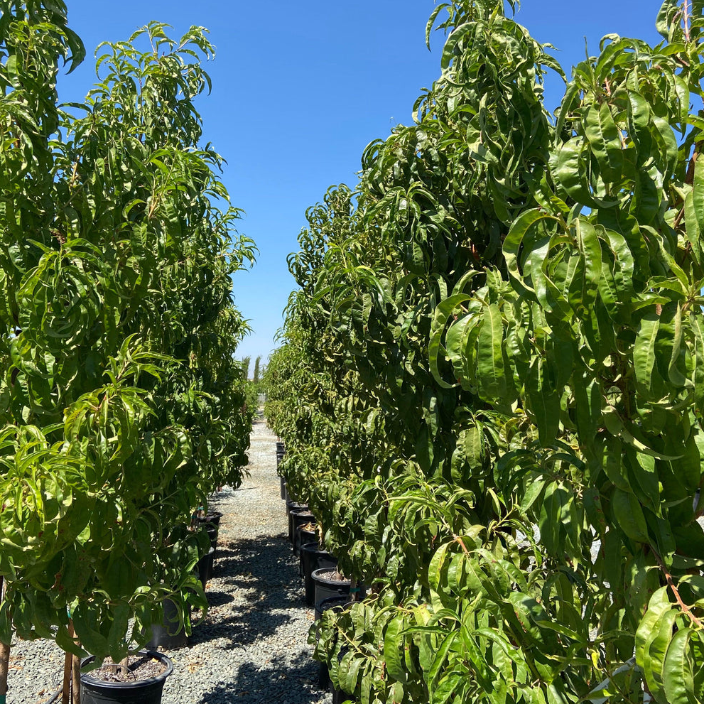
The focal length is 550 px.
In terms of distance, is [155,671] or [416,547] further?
[155,671]

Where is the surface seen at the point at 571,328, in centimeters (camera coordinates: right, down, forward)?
(42, -5, 106)

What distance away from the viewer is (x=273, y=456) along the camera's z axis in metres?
24.0

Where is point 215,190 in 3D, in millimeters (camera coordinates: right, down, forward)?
(-758, -897, 3060)

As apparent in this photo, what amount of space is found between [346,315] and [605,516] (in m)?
1.53

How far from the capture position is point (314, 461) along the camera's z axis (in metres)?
6.61

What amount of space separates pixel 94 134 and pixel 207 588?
252 inches

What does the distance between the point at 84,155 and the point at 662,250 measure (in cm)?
235

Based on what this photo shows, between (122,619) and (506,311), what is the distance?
1.92 metres

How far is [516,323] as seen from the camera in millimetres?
1163

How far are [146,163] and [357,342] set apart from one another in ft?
4.09

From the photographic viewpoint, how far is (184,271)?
3856 millimetres

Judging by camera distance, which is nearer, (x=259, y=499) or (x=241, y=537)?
(x=241, y=537)

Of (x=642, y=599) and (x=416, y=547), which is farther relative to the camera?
(x=416, y=547)

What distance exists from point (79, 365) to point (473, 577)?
164 centimetres

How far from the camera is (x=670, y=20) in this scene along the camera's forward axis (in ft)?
4.53

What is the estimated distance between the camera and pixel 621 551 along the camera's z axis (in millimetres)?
1343

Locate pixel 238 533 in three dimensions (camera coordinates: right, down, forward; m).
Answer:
(-2.18, 3.49, 10.54)

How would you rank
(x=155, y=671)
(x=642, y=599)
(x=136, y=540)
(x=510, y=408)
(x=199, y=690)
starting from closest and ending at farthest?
(x=642, y=599) → (x=510, y=408) → (x=136, y=540) → (x=155, y=671) → (x=199, y=690)

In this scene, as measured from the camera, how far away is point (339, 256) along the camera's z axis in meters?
4.01

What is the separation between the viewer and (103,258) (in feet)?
7.52

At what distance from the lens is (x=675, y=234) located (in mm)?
1211

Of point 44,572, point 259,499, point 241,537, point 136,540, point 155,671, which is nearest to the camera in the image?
point 44,572
